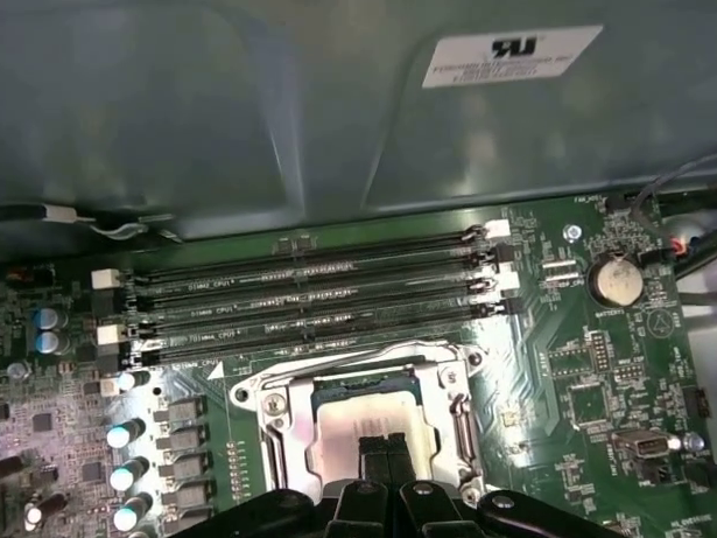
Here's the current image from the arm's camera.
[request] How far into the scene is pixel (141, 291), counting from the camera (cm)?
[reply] Estimated at 17.8 centimetres.
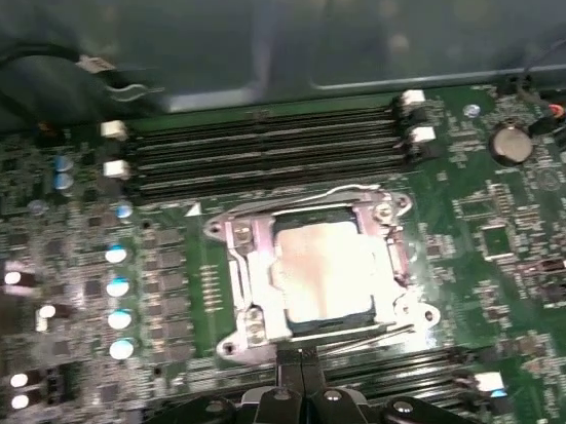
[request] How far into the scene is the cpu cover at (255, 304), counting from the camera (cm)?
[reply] Estimated at 18.4 centimetres.
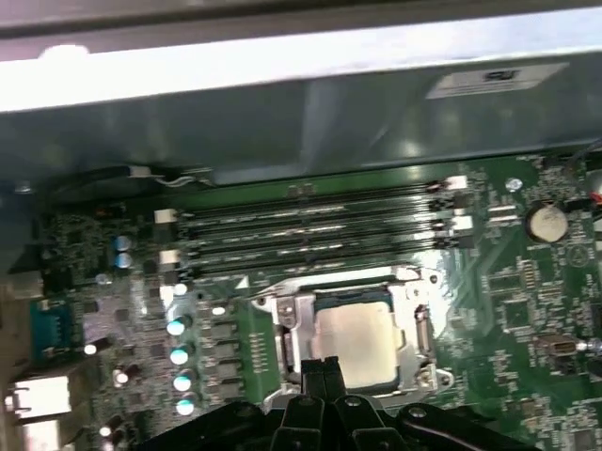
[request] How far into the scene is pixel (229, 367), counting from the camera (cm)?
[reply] Estimated at 19.3 centimetres.
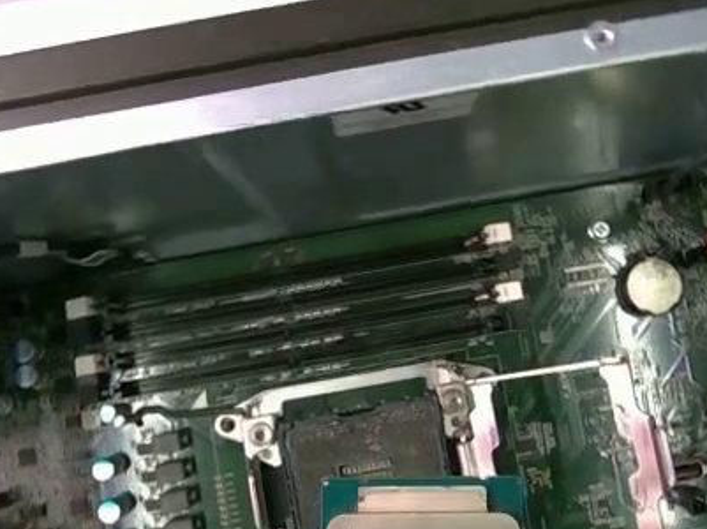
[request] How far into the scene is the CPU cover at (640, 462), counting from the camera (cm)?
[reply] Estimated at 23.8 centimetres.
